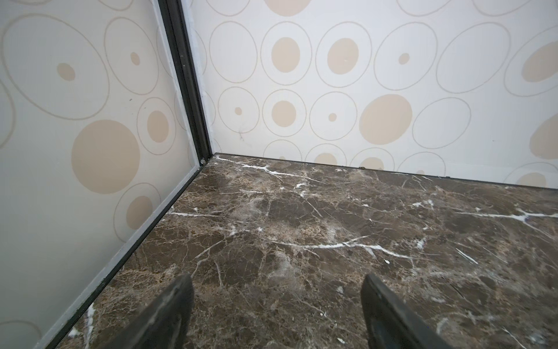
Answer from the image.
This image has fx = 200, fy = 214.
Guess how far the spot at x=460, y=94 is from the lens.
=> Around 376mm.
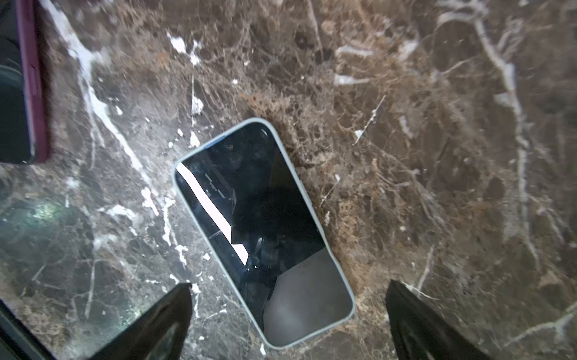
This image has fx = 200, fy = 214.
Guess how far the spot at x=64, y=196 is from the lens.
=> Around 142mm.
